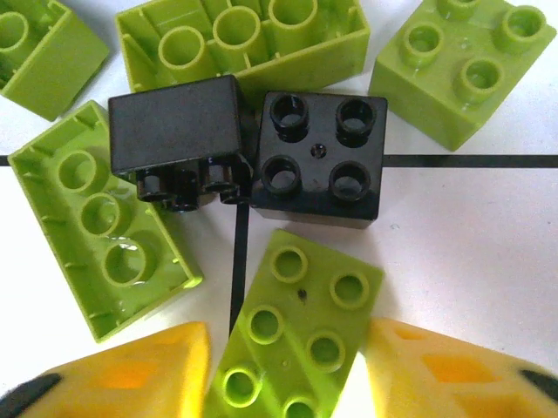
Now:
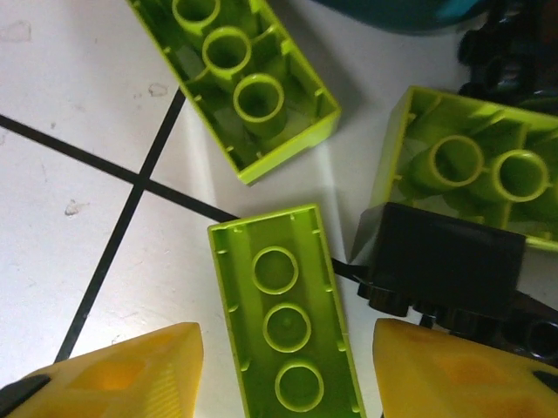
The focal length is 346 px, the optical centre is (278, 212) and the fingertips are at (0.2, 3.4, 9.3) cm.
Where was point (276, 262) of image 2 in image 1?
[80, 166]
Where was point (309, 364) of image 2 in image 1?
[128, 241]
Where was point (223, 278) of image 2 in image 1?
[32, 196]
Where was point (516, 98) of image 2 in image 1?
out of view
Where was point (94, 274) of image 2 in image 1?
out of view
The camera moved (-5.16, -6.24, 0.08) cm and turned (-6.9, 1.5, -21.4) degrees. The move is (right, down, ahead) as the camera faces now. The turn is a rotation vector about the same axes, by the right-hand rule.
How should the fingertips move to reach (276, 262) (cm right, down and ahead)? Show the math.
Match in image 1: (80, 166)
Lens distortion: small
Corrected for the turn = (80, 166) rotated by (6.9, -1.5, 21.4) degrees = (101, 47)
Parallax in y = 47 - 262 = -215 px
Pixels from centre = 47 - 212 = -165 px
Depth = (focal length * move down - pixels from centre * move ahead) / parallax = (346 * (-6.24) - (-165) * 0.08) / (-215) = (-2159.04 - (-13.2)) / (-215) = -2145.84 / (-215) = 10.0 cm
Right of the camera = (x - centre x) * depth / focal length = (276 - 278) * 10.0 / 346 = -0.1 cm
Down from the camera = (y - centre y) * depth / focal length = (262 - 212) * 10.0 / 346 = 1.4 cm
From the fingertips = (right, down, depth) - fingertips = (-0.1, 1.4, 10.0) - (0.2, 3.4, 9.3) = (-0.3, -2.0, 0.7) cm
If I closed now, would that point be between the fingertips? no
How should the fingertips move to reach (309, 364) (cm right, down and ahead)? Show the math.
Match in image 1: (128, 241)
Lens distortion: small
Corrected for the turn = (128, 241) rotated by (6.9, -1.5, 21.4) degrees = (124, 141)
Parallax in y = 141 - 364 = -223 px
Pixels from centre = 141 - 212 = -71 px
Depth = (focal length * move down - pixels from centre * move ahead) / parallax = (346 * (-6.24) - (-71) * 0.08) / (-223) = (-2159.04 - (-5.68)) / (-223) = -2153.36 / (-223) = 9.7 cm
Right of the camera = (x - centre x) * depth / focal length = (309 - 278) * 9.7 / 346 = 0.9 cm
Down from the camera = (y - centre y) * depth / focal length = (364 - 212) * 9.7 / 346 = 4.3 cm
From the fingertips = (right, down, depth) - fingertips = (0.9, 4.3, 9.7) - (0.2, 3.4, 9.3) = (0.7, 0.9, 0.4) cm
If I closed now, would that point be between the fingertips? yes
